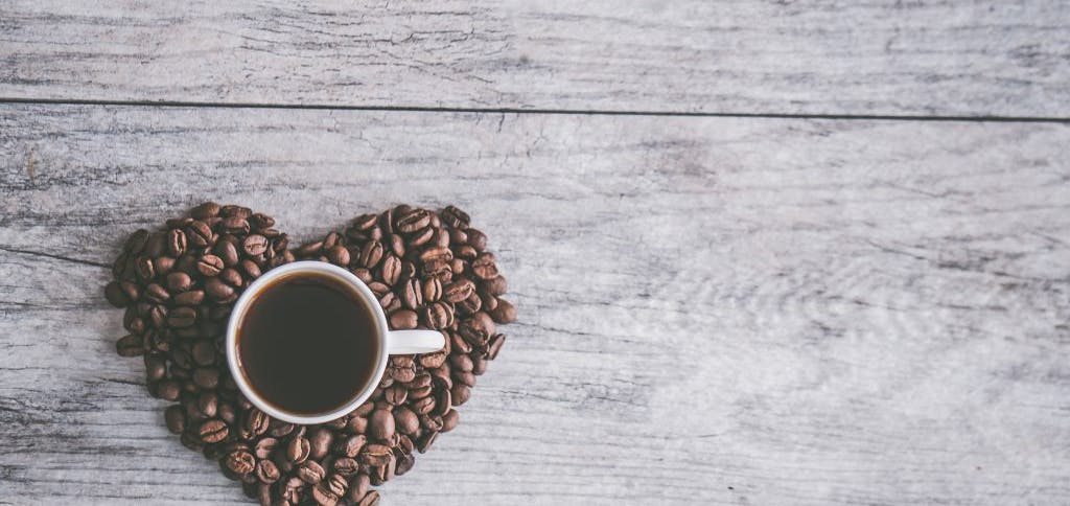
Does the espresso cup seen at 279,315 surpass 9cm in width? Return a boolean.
False

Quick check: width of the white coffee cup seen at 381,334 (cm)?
5.9

